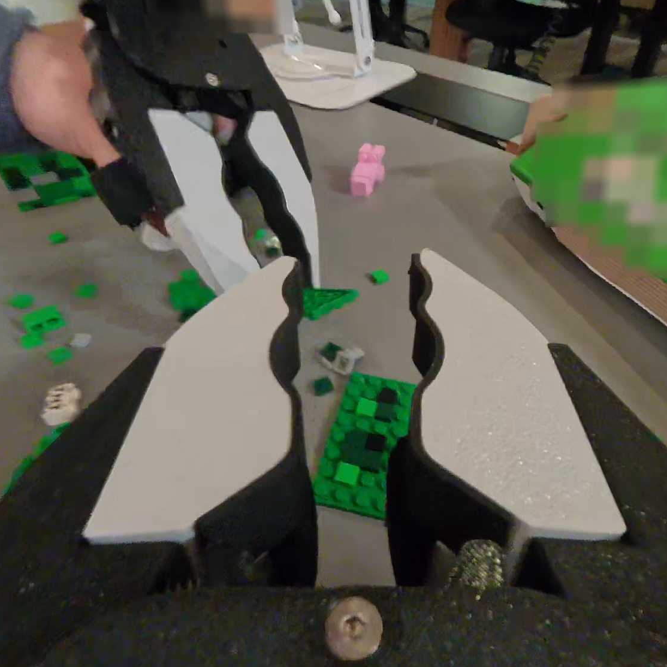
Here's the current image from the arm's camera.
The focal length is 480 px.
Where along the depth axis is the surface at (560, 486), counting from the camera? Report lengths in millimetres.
68 mm.
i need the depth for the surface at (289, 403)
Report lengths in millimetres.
83 mm.
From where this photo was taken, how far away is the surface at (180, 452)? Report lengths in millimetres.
76 mm.
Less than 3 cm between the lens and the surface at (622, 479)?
No.
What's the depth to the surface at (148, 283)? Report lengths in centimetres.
29.3 cm.
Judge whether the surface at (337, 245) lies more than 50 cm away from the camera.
No.
